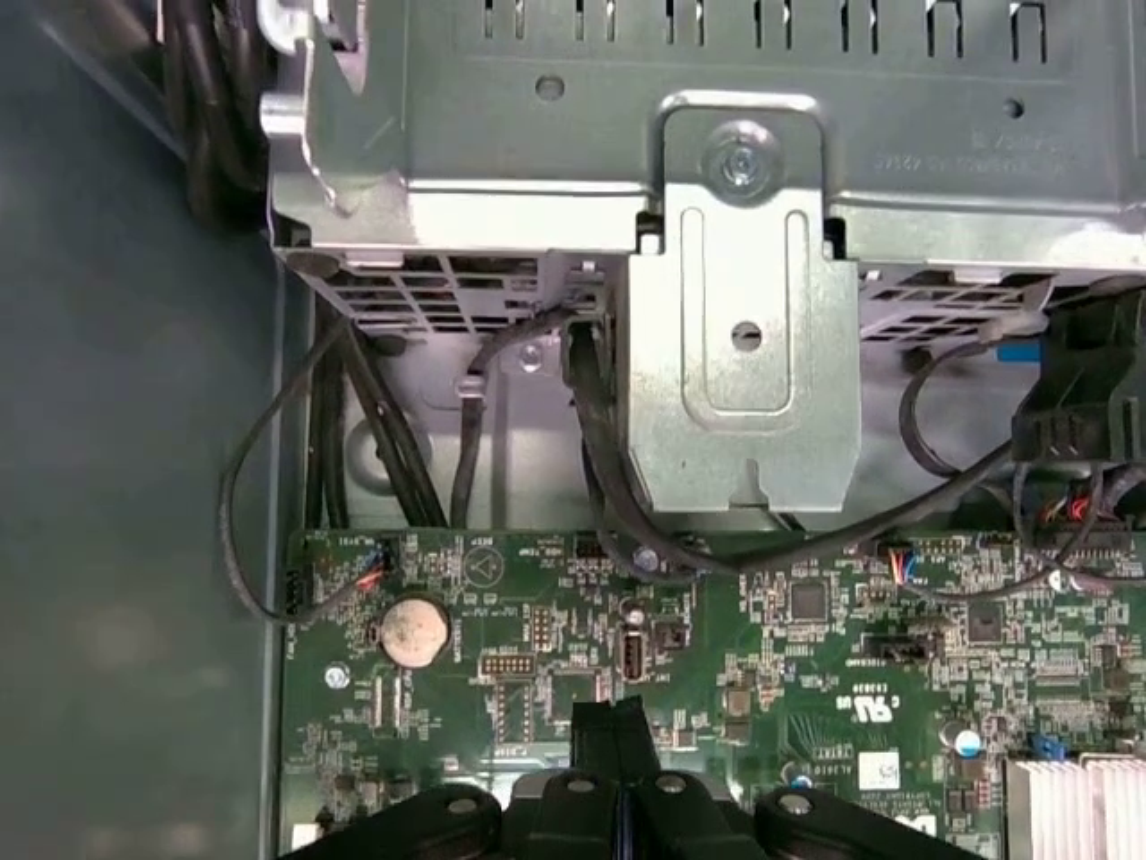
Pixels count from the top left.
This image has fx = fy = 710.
Determine whether the metal bracket at (742, 314) is wider than 0.02 m. Answer: yes
Please, the length of the metal bracket at (742, 314) in m? Answer: 0.084 m
Is the green motherboard farther from the camera than the metal bracket at (742, 314), or is it the other way around? Answer: the green motherboard
